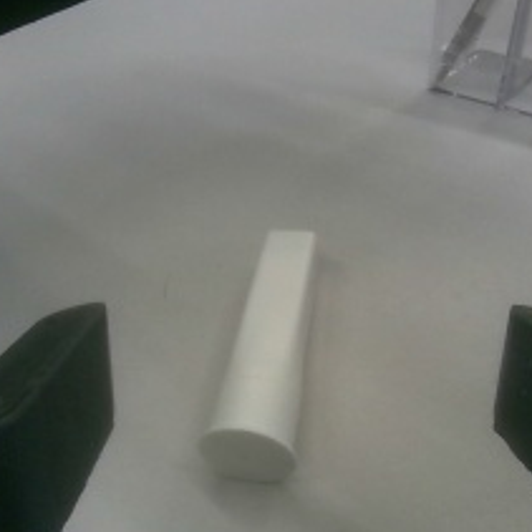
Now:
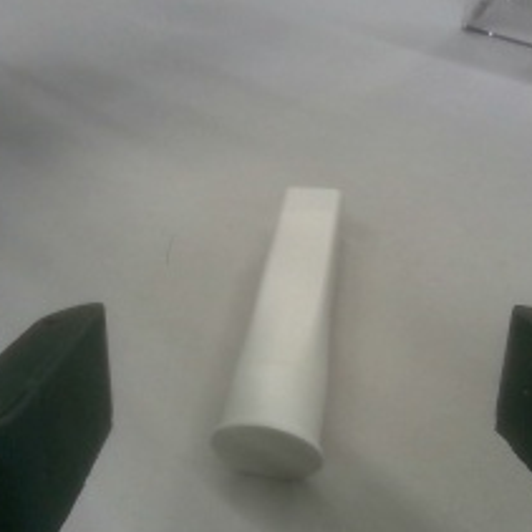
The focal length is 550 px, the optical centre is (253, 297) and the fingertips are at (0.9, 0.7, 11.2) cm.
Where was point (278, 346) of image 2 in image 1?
[259, 363]
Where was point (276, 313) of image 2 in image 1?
[257, 336]
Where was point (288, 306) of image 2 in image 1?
[267, 330]
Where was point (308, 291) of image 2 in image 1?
[285, 317]
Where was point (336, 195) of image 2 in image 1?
[311, 236]
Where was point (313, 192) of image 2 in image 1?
[291, 234]
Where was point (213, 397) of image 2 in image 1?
[201, 413]
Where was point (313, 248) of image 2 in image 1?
[289, 281]
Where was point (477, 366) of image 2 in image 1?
[439, 383]
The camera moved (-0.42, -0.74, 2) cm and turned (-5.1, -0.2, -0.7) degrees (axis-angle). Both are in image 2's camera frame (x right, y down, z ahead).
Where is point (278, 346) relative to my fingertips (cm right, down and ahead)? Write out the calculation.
Same point in image 1: (259, 363)
Lens distortion: small
Corrected for the turn = (259, 363) rotated by (5.1, 0.2, 0.7) degrees = (260, 314)
Disparity in y = 314 - 346 = -32 px
Pixels from centre = 314 - 297 = 17 px
Depth = (focal length × move down - pixels from centre × move ahead) / disparity = (550 × (-0.74) - 17 × 2) / (-32) = (-407 - 34) / (-32) = -441 / (-32) = 13.8 cm
Right of the camera = (x - centre x) × depth / focal length = (278 - 253) × 13.8 / 550 = 0.6 cm
Down from the camera = (y - centre y) × depth / focal length = (346 - 297) × 13.8 / 550 = 1.2 cm
Offset = (right, down, depth) - fingertips = (0.6, 1.2, 13.8) - (0.9, 0.7, 11.2) = (-0.3, 0.5, 2.6) cm
Between the fingers? no
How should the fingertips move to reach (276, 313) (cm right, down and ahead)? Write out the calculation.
Same point in image 1: (257, 336)
Lens distortion: small
Corrected for the turn = (257, 336) rotated by (5.1, 0.2, 0.7) degrees = (259, 287)
Disparity in y = 287 - 313 = -26 px
Pixels from centre = 287 - 297 = -10 px
Depth = (focal length × move down - pixels from centre × move ahead) / disparity = (550 × (-0.74) - (-10) × 2) / (-26) = (-407 - (-20)) / (-26) = -387 / (-26) = 14.9 cm
Right of the camera = (x - centre x) × depth / focal length = (276 - 253) × 14.9 / 550 = 0.6 cm
Down from the camera = (y - centre y) × depth / focal length = (313 - 297) × 14.9 / 550 = 0.4 cm
Offset = (right, down, depth) - fingertips = (0.6, 0.4, 14.9) - (0.9, 0.7, 11.2) = (-0.3, -0.3, 3.7) cm
Between the fingers? no
